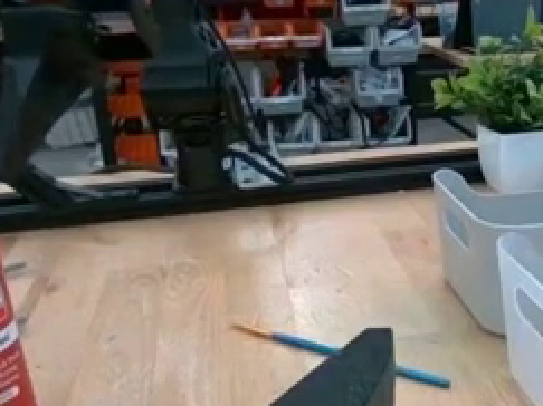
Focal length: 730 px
Query: Judging from the image, how far is point column 155, row 177 from point column 291, row 282 (centimeters)? Return JSON.
Result: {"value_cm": 29.8}
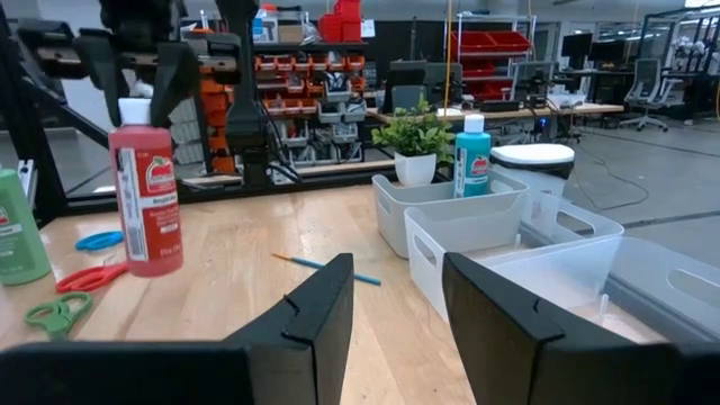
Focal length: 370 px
Query: Judging from the image, how far is point column 701, row 53 from point column 308, row 106 (centimeters)? Return JSON.
Result: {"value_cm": 500.4}
